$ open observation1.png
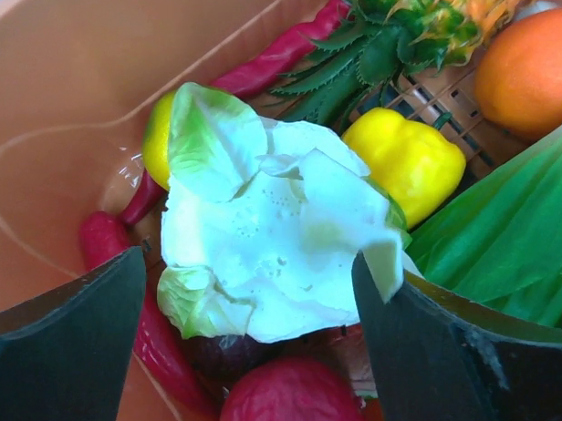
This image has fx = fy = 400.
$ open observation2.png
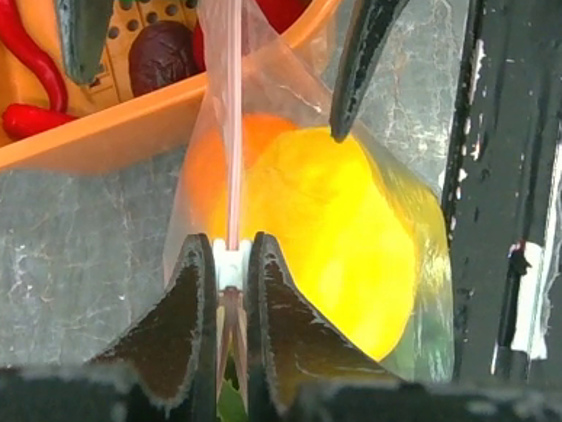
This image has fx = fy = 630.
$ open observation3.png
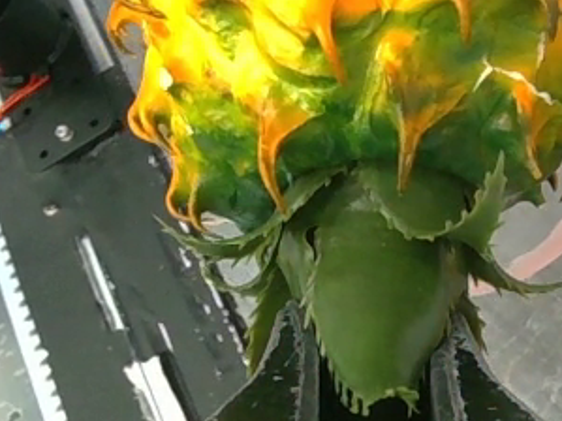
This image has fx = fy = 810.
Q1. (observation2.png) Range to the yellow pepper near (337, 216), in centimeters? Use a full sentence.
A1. Measured from the camera, the yellow pepper near (337, 216) is 20.0 centimeters away.

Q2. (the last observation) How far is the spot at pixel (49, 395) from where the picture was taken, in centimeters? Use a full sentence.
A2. The camera sees the spot at pixel (49, 395) at a depth of 50.7 centimeters.

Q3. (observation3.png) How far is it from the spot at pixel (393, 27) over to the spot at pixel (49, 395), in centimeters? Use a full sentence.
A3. Between the spot at pixel (393, 27) and the spot at pixel (49, 395), the distance is 43.9 centimeters.

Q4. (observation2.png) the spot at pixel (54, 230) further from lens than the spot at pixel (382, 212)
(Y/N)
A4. Y

